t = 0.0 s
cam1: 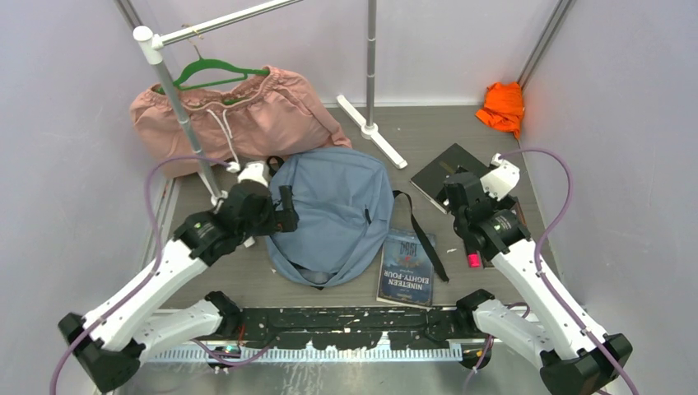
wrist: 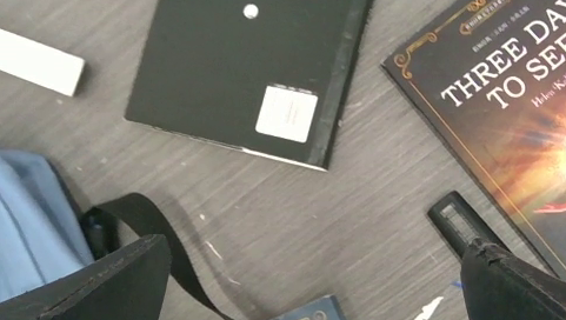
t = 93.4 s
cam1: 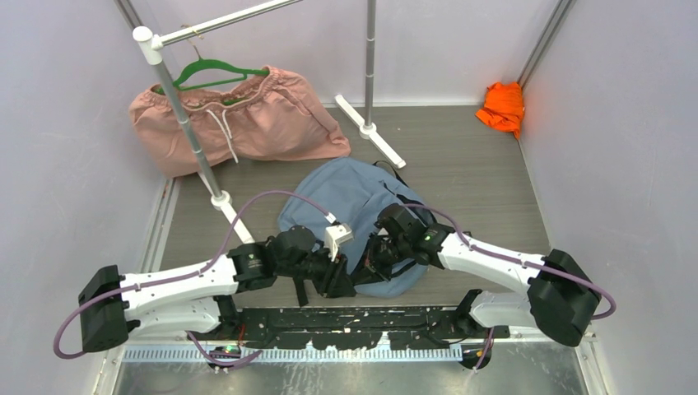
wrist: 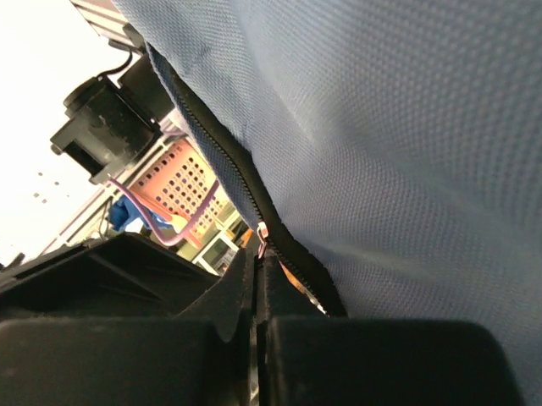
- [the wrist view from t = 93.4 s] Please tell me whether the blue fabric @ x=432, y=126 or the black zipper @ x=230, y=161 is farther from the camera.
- the black zipper
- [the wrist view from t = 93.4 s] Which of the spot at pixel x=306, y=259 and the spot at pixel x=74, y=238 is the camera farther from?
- the spot at pixel x=74, y=238
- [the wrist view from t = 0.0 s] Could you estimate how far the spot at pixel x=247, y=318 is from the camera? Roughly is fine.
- ~34 centimetres
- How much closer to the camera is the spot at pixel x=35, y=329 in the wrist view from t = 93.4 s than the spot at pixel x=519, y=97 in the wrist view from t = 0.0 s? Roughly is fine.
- 28 centimetres
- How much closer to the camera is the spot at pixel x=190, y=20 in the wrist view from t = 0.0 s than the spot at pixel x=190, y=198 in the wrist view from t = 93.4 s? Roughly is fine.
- 48 centimetres
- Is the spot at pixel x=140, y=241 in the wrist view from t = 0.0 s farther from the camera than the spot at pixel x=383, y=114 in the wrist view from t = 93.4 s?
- yes
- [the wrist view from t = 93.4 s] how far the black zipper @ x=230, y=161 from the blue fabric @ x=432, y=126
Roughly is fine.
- ~8 centimetres
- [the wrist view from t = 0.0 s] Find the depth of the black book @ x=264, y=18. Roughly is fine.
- ~36 centimetres
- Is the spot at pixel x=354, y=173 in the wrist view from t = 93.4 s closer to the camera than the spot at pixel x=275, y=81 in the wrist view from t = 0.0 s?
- yes
